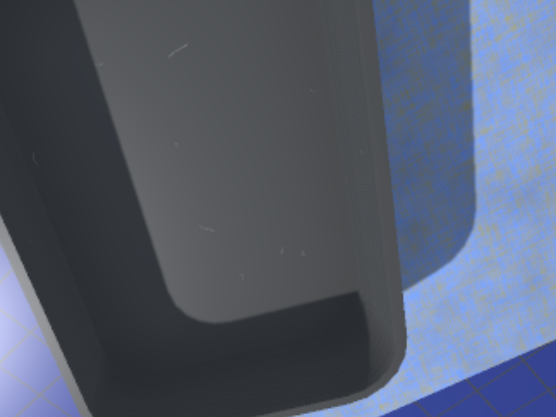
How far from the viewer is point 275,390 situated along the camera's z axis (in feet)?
0.923

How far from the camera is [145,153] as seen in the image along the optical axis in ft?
0.881

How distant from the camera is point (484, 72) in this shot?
29.3 cm

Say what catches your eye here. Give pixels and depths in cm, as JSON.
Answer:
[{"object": "bin", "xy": [179, 138], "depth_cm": 27.0}]

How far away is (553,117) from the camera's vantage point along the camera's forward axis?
308mm

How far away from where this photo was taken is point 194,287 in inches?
11.72

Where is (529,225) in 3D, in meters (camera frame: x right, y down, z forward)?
(0.135, 0.012, 0.327)

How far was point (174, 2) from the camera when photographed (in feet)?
0.821

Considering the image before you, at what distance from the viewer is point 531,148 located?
0.311 metres

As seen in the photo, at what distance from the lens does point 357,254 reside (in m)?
0.300
